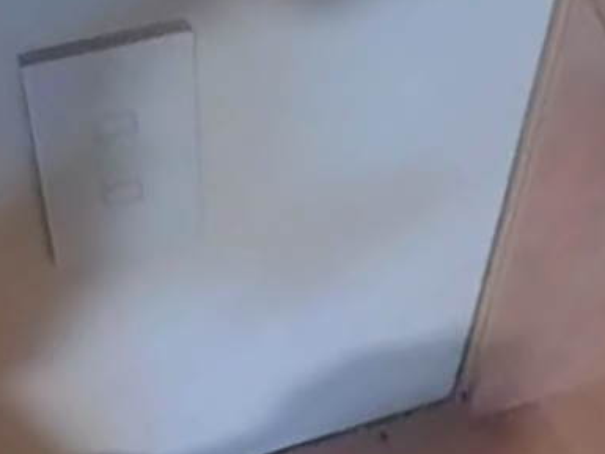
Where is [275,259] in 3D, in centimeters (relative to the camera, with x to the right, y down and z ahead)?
(-1.4, 1.7, 55.2)

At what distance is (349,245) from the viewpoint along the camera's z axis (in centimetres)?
57.2

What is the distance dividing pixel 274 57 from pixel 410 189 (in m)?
0.132

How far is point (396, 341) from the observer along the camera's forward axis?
25.78 inches

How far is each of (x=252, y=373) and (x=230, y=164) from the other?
0.172 m

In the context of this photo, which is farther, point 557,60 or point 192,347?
point 192,347

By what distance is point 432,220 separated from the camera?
593mm

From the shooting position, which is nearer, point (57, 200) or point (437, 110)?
point (57, 200)

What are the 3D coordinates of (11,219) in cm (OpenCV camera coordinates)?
(-13.4, -0.4, 47.3)

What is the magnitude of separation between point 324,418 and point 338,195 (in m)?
0.214

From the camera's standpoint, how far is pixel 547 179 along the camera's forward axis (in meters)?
0.567

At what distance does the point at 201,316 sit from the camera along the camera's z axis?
55.9cm

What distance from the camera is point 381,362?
0.665m

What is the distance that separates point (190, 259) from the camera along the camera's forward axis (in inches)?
20.58

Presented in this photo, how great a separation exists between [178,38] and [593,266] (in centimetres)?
34.0

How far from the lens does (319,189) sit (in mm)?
533

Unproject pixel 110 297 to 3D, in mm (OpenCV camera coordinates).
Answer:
(-96, 35, 520)

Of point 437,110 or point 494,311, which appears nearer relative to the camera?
point 437,110

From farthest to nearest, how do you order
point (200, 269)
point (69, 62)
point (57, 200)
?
point (200, 269) → point (57, 200) → point (69, 62)

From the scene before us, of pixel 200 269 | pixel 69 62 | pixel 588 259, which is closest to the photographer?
pixel 69 62

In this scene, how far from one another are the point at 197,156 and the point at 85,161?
5.1 centimetres

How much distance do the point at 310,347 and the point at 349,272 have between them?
6.2 centimetres

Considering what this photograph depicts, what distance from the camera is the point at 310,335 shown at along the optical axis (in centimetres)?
61.2
